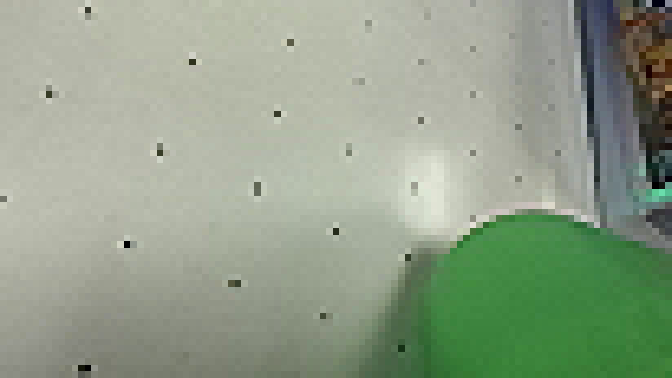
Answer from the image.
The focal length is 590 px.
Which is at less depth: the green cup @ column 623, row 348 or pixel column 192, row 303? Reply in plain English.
Comparing the green cup @ column 623, row 348 with pixel column 192, row 303, the nearer to the camera is the green cup @ column 623, row 348.

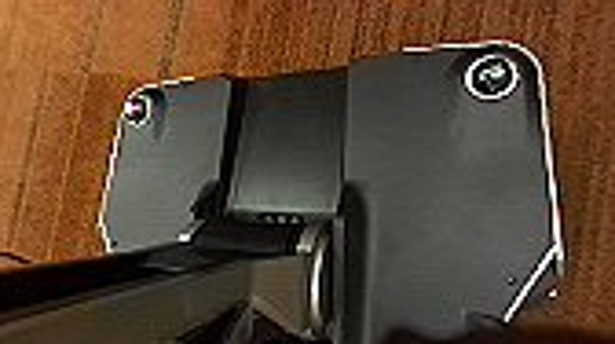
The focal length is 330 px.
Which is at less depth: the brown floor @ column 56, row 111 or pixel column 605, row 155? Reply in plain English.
Comparing the brown floor @ column 56, row 111 with pixel column 605, row 155, the nearer to the camera is pixel column 605, row 155.

